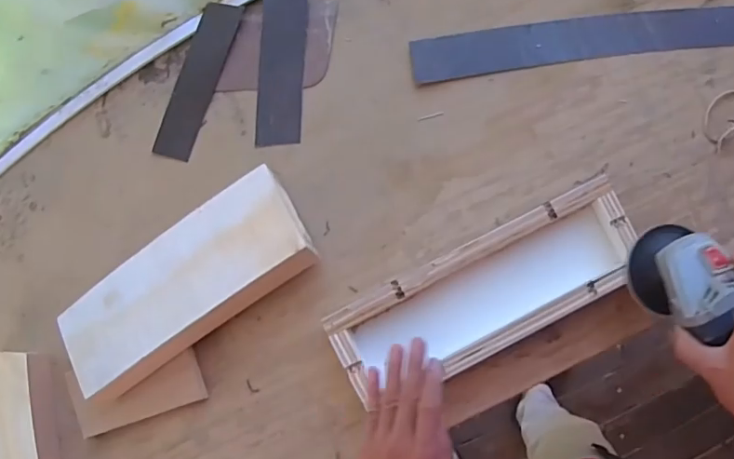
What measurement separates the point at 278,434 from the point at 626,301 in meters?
0.386

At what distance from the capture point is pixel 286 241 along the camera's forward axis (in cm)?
53.4

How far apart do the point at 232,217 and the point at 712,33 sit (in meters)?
0.564

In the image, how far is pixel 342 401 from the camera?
56.2cm

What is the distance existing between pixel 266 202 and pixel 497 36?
0.301m

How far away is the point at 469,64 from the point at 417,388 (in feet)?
1.127

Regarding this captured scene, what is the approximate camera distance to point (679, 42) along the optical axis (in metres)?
0.555

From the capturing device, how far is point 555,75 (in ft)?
1.890

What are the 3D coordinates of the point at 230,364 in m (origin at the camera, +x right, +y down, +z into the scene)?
(-0.151, 0.139, 0.593)

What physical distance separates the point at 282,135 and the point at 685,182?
436 millimetres

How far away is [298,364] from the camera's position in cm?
58.0

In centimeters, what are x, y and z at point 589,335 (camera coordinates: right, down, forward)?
(22.0, 10.5, 53.1)

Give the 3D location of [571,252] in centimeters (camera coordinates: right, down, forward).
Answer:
(19.8, 2.2, 53.0)

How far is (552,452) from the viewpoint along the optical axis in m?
0.793

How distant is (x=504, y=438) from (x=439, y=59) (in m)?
0.940

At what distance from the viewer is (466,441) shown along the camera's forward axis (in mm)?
1277

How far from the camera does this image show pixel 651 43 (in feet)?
1.834

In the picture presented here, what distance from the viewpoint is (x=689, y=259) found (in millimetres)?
408
